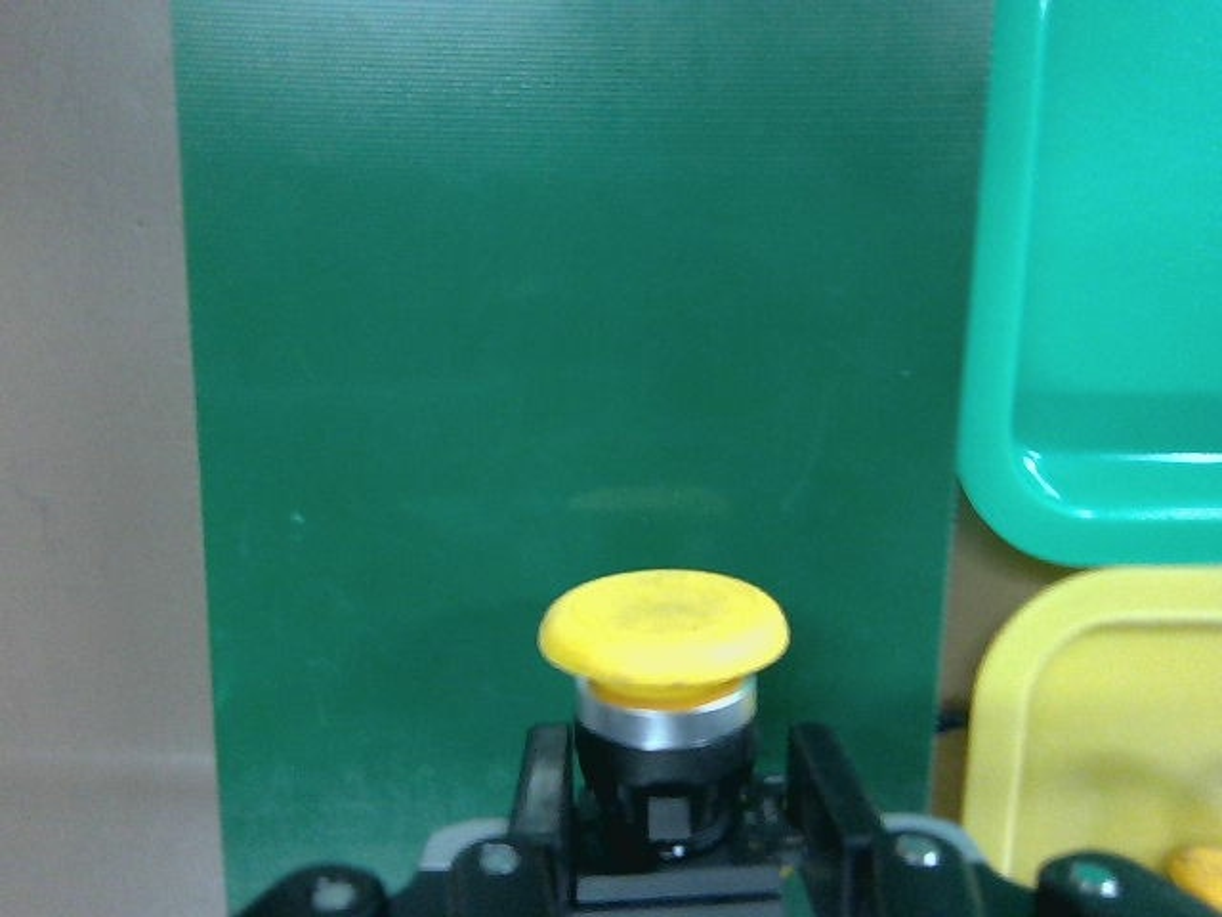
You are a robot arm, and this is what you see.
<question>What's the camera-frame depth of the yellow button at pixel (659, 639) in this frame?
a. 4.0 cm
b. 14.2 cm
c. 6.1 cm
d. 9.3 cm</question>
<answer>b</answer>
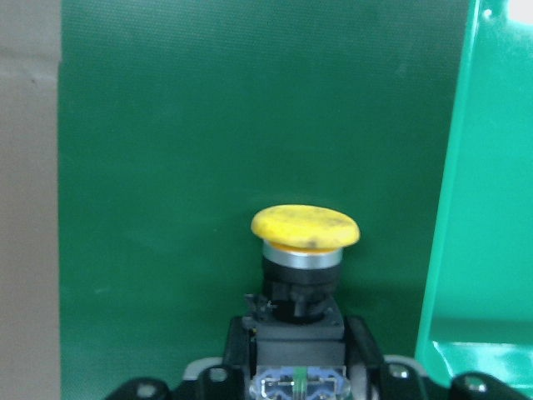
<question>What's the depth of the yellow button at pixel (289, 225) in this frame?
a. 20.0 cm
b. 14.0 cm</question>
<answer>b</answer>
